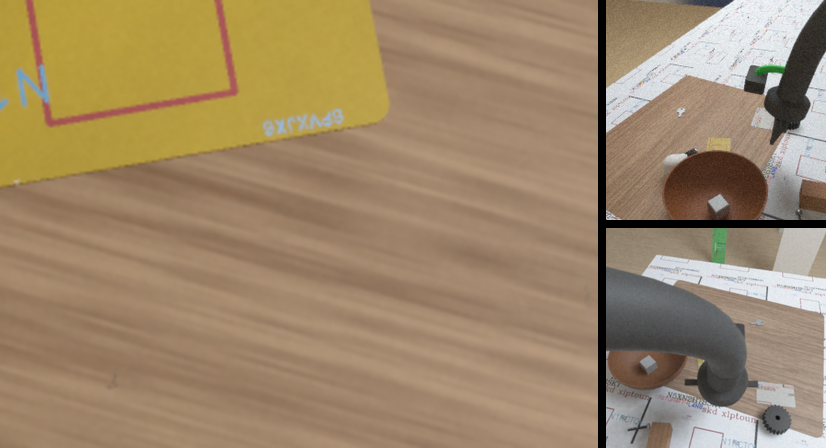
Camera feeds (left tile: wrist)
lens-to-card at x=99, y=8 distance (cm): 17.6
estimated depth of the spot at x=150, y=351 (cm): 16.6
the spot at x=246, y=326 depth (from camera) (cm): 16.8
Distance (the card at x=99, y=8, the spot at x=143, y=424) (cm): 6.7
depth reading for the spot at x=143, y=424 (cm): 16.3
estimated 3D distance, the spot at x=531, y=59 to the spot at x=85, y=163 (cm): 7.3
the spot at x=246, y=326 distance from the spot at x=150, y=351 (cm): 1.5
